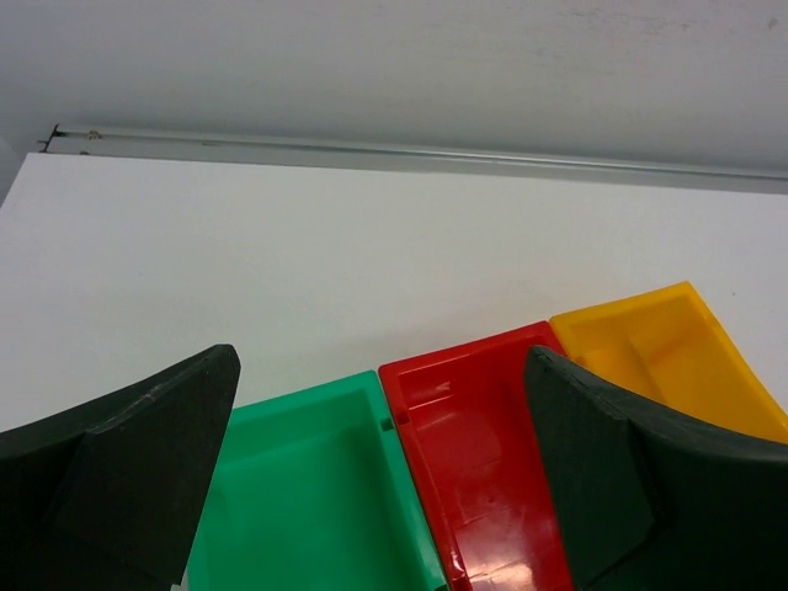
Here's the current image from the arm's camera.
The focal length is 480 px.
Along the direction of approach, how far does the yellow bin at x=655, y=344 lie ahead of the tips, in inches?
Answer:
5.1 in
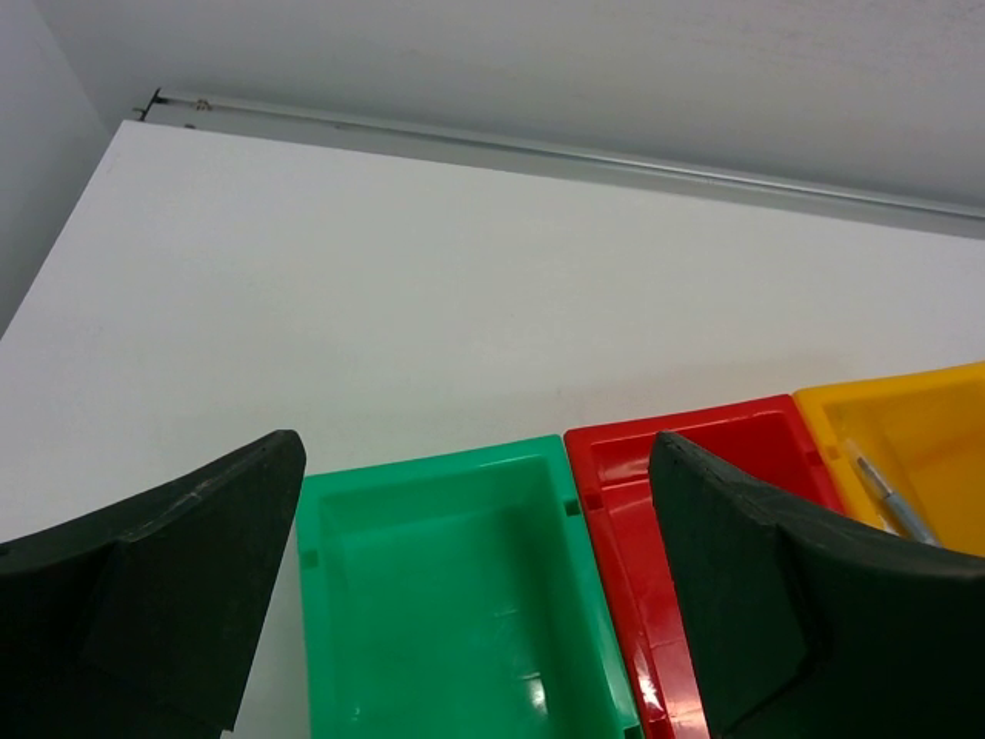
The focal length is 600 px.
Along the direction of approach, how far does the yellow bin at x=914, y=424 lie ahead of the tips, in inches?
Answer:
4.6 in
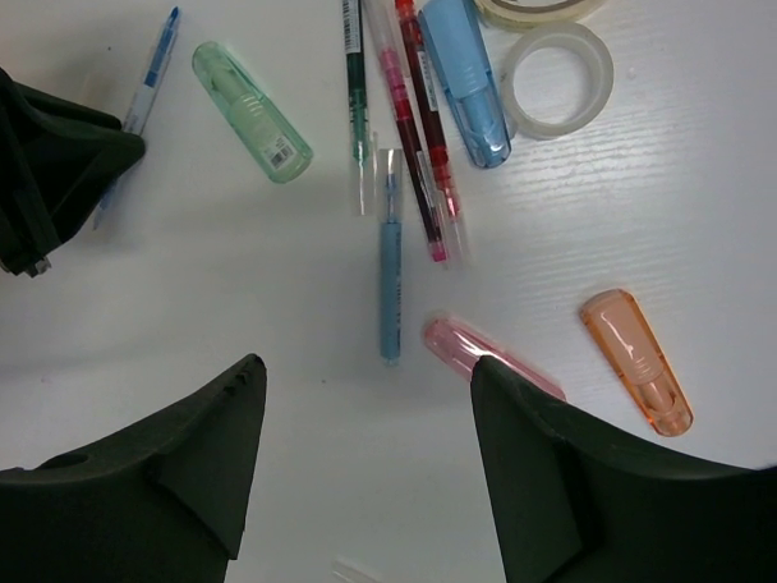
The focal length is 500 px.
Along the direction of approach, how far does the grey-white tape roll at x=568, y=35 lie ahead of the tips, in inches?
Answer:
6.3 in
